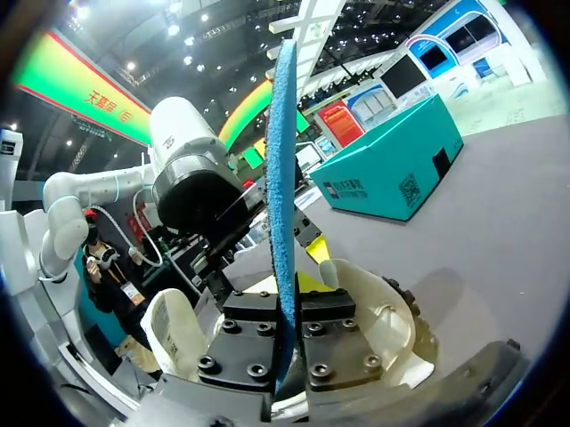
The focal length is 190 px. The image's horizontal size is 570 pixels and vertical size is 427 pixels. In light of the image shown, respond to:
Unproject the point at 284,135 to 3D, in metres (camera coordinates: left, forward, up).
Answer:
(0.002, 0.071, 0.027)

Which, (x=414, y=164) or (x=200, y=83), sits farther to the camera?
(x=200, y=83)

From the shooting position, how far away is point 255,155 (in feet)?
24.265

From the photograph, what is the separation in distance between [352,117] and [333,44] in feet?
11.280

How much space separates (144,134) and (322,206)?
22.151 ft

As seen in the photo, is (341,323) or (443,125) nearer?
(341,323)

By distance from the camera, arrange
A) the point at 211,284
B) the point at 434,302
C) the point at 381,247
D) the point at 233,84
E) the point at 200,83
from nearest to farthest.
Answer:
the point at 434,302 < the point at 211,284 < the point at 381,247 < the point at 200,83 < the point at 233,84

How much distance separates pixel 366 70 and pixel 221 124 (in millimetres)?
7052

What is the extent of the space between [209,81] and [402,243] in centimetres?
695.7

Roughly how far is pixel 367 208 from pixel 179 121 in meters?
0.382

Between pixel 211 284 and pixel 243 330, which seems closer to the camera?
pixel 243 330

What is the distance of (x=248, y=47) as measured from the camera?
4.552m

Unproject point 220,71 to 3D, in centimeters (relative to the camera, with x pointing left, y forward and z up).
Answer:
(229.7, 487.0, 445.7)

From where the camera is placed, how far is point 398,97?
540.6 cm

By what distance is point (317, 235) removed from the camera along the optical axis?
0.156 meters

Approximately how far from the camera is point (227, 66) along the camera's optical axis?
4830 millimetres

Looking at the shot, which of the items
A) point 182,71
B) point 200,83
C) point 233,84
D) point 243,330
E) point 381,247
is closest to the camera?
point 243,330

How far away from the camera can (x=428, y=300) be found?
12.8cm

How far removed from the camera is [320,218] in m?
0.618

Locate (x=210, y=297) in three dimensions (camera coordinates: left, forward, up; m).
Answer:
(0.281, 0.577, -0.333)

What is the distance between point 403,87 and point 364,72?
9.062ft

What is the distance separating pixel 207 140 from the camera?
0.206 metres

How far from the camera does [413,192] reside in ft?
0.874
